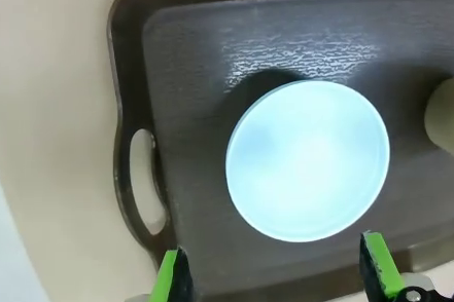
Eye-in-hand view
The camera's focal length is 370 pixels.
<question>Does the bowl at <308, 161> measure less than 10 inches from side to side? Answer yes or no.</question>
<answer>Yes.</answer>
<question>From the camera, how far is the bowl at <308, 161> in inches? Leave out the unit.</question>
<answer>11.0</answer>
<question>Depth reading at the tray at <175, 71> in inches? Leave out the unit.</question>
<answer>10.3</answer>
